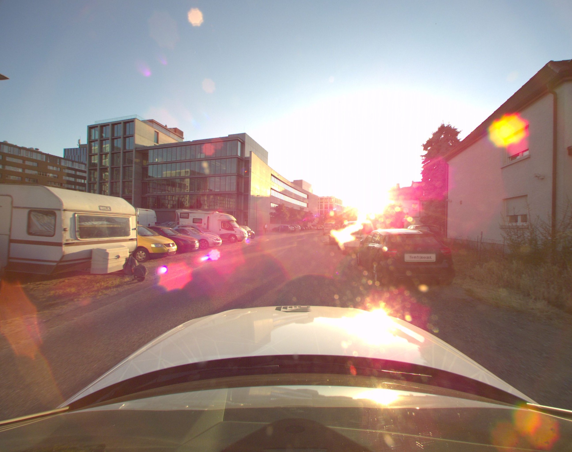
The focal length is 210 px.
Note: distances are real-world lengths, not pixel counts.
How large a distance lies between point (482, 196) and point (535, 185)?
10.8ft

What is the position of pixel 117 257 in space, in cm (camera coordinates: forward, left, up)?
(574, 462, -87)

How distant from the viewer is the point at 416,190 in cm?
3607

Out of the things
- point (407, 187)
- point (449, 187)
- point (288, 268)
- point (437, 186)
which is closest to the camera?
point (288, 268)

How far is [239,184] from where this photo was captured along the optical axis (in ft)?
144

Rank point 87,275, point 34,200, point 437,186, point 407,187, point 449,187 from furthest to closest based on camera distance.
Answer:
point 407,187, point 437,186, point 449,187, point 87,275, point 34,200

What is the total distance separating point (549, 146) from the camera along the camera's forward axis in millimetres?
7269

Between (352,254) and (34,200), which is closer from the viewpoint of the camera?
(34,200)

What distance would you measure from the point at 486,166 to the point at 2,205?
17635 mm

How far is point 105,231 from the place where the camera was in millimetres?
6506

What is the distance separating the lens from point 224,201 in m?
42.2

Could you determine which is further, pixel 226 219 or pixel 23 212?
pixel 226 219

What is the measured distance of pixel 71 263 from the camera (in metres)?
5.14

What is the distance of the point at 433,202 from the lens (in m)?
18.6

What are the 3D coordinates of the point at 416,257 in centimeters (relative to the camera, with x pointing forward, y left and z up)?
(502, -296, -76)

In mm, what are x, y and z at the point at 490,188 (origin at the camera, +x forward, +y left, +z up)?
(10274, -9644, 1718)

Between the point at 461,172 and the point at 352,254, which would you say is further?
the point at 461,172

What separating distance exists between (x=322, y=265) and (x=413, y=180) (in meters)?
37.1

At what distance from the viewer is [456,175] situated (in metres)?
13.8

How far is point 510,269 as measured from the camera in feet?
19.1

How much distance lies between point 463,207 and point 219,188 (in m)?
38.9

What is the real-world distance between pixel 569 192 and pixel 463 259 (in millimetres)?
3506

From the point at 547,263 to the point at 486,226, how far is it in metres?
6.15
